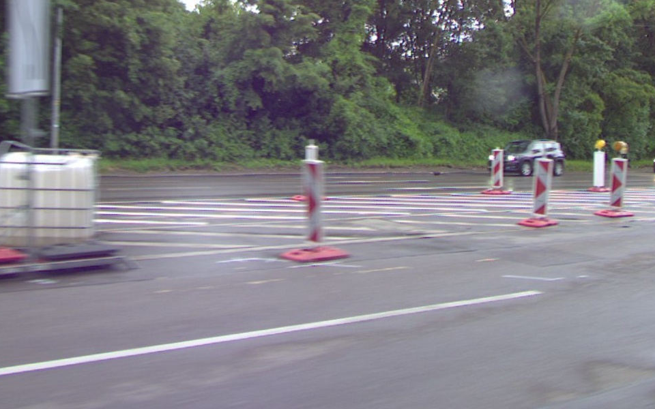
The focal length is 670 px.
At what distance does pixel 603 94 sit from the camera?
53066 millimetres

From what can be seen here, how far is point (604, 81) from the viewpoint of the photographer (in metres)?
45.4

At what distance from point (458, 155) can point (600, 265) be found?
27510 millimetres

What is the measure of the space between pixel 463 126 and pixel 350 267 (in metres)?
30.8

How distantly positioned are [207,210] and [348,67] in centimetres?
2139

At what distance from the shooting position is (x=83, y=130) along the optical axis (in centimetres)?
2347

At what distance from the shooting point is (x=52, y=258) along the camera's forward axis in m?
6.90

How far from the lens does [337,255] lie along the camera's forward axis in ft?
28.9

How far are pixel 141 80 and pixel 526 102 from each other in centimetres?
2598

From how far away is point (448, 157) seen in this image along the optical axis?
35.3 meters

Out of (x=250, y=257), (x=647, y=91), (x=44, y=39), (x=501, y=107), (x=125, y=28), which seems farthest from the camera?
(x=647, y=91)

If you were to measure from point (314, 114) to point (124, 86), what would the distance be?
8842 mm

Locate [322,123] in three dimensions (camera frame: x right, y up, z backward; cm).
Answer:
(-29, 361, -3118)

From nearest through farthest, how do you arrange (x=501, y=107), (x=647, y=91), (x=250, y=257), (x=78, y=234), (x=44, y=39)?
1. (x=44, y=39)
2. (x=78, y=234)
3. (x=250, y=257)
4. (x=501, y=107)
5. (x=647, y=91)

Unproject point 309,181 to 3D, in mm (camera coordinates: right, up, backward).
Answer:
(-248, 289, -8786)

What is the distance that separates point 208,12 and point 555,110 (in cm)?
2077

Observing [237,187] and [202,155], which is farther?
[202,155]

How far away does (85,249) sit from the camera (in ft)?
24.0

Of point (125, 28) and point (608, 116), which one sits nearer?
point (125, 28)

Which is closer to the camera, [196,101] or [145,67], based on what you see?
[145,67]

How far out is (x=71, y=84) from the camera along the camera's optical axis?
73.9ft

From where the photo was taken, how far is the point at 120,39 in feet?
77.9

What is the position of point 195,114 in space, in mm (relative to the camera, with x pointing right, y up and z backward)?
(-5501, 3602, -27349)
